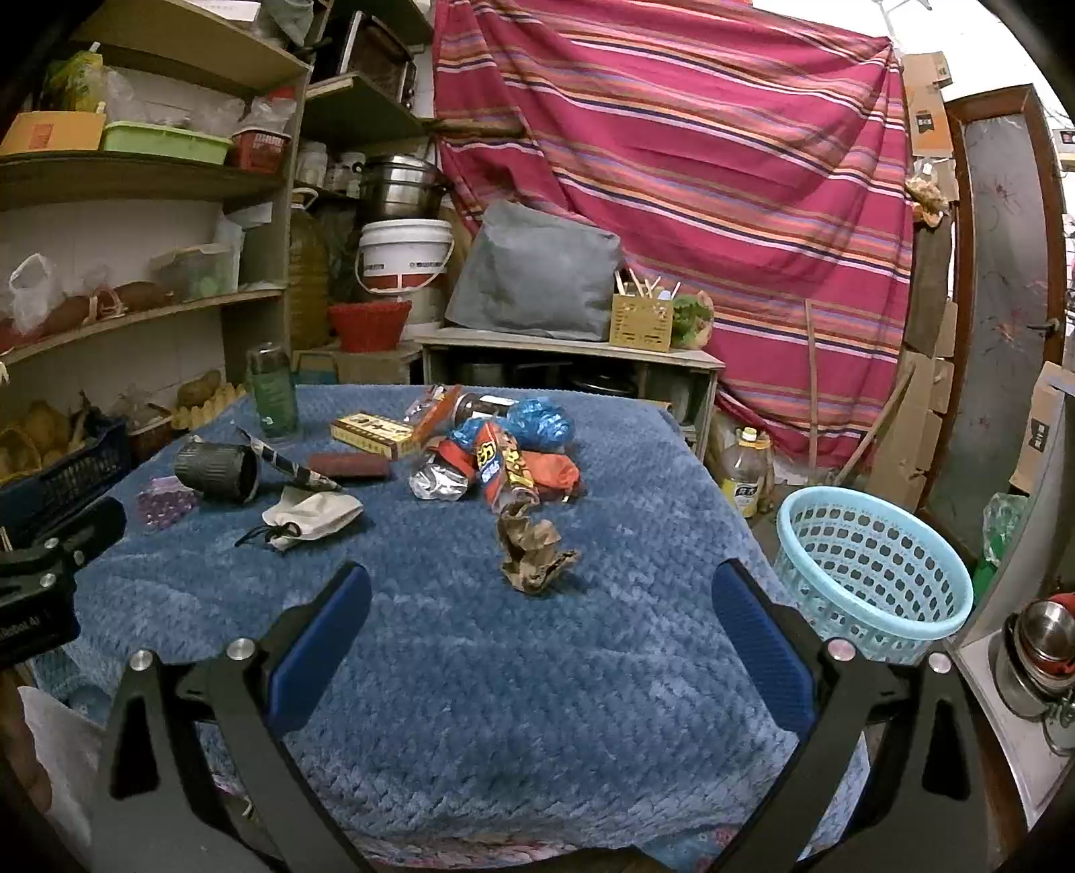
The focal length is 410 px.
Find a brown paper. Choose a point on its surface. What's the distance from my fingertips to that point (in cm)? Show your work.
Where the fingertips would meet: at (542, 555), depth ≈ 12.9 cm
Brown paper: at (531, 565), depth ≈ 26.3 cm
Forward = object depth - fingertip depth = 26.3 - 12.9 = 13.4 cm
Right of the fingertips ≈ -0.6 cm
Down from the fingertips ≈ 4.5 cm
Distance = √(forward² + right² + down²) = √(13.4² + (-0.6)² + 4.5²) = 14.1 cm
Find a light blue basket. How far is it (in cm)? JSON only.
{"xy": [871, 577], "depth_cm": 38.2}
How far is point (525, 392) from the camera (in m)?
0.689
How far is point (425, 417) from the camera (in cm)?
45.6
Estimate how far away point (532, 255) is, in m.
1.005
